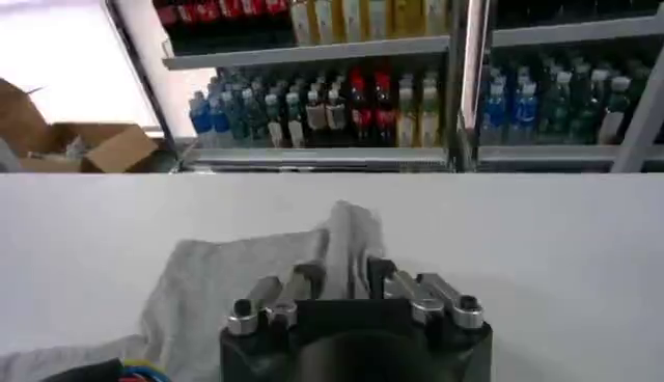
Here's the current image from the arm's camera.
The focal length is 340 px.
Query: Depth of pixel (259, 155) from the viewer? Measure in cm. Just the number.
Result: 117.3
Query: which of pixel (306, 69) and pixel (286, 314) does the camera see from farther away
Result: pixel (306, 69)
Query: depth from camera for pixel (462, 62)
Measure in cm. Just the number.
Result: 84.6
Query: what is distance of pixel (357, 160) to the camera
Measure in cm. Just the number.
Result: 108.5
